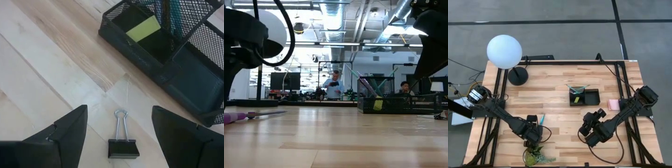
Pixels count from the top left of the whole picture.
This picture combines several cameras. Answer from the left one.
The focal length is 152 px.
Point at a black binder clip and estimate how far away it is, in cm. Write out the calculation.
Location: (122, 144)
Opposite edges: (123, 158), (124, 110)
Span in the image = sqrt((124 - 123)^2 + (158 - 110)^2) = 48 px
Actual span ≈ 5.6 cm
Distance = focal length * actual span / span in the image = 152 * 5.6 / 48 = 17.7 cm
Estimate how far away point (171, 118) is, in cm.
8.2
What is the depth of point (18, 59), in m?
0.191
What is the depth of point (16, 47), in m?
0.196
